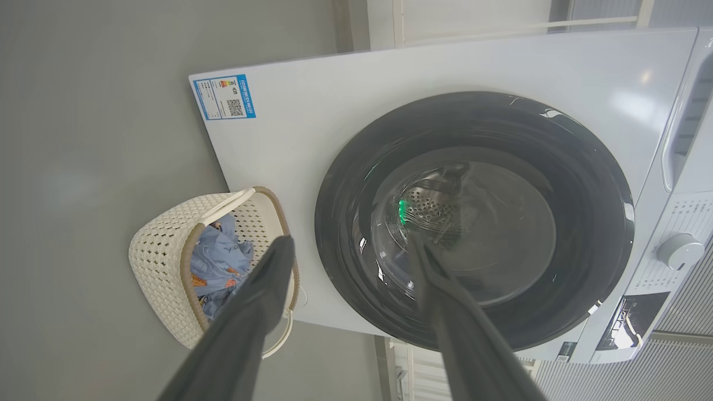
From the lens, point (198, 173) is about 51 centimetres away.
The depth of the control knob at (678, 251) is 37 centimetres.
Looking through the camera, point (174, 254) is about 36 centimetres away.
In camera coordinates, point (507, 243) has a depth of 49 centimetres.
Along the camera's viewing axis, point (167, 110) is 44 centimetres out.
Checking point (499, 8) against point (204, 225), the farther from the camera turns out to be point (499, 8).
